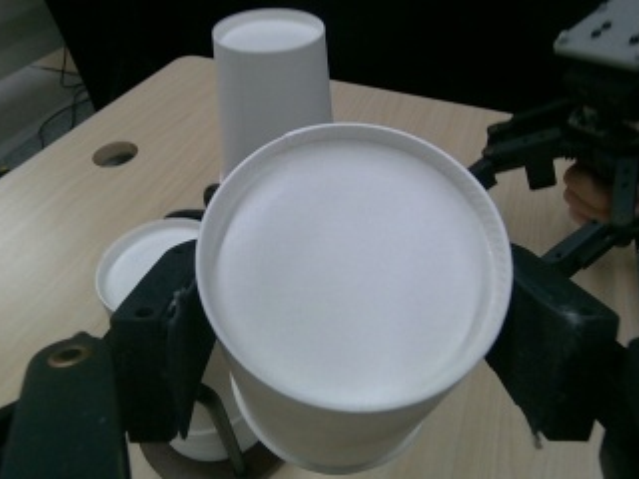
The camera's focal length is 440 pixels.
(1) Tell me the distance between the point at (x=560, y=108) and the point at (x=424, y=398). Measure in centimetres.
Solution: 29.0 centimetres
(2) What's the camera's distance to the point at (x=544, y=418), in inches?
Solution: 3.0 inches
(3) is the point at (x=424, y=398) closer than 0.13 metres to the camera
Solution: yes
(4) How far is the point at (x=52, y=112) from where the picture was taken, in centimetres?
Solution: 172.1 centimetres
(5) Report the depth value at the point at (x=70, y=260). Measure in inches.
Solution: 14.3 inches
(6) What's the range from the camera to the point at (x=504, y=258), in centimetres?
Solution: 7.7 centimetres
